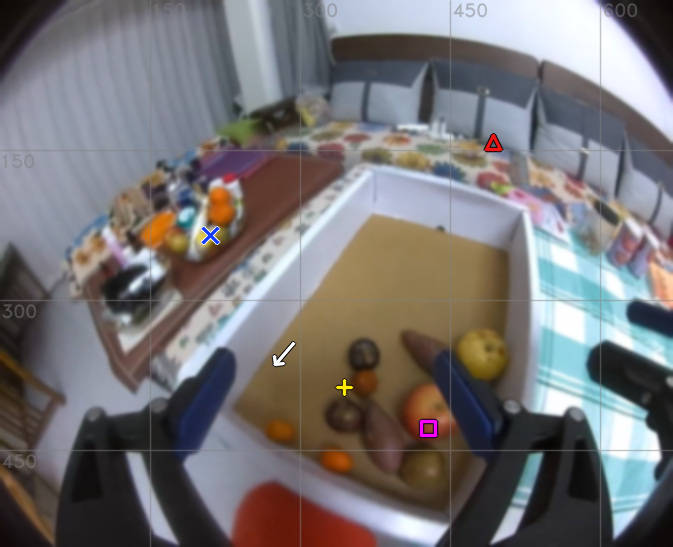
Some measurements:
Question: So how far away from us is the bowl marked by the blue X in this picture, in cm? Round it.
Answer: about 56 cm

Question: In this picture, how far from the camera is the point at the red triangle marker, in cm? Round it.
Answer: about 98 cm

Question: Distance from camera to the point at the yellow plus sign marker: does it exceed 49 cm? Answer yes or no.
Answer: no

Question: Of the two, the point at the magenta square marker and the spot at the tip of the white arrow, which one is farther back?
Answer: the spot at the tip of the white arrow

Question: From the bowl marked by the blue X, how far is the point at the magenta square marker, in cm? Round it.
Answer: about 58 cm

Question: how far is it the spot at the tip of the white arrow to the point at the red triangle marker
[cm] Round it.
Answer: about 135 cm

